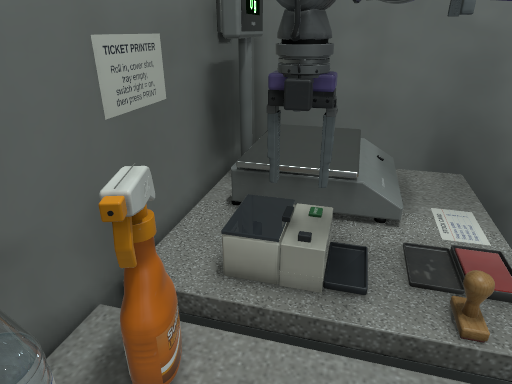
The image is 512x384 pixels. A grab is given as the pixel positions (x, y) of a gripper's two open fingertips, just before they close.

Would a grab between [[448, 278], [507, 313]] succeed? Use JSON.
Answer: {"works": true}

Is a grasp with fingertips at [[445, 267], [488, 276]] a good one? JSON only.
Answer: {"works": false, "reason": "misses"}

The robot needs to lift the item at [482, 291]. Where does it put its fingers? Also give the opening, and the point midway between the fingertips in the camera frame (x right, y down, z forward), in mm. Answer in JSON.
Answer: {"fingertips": [[450, 290], [498, 296]], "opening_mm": 52, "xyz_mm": [260, 121, 430]}

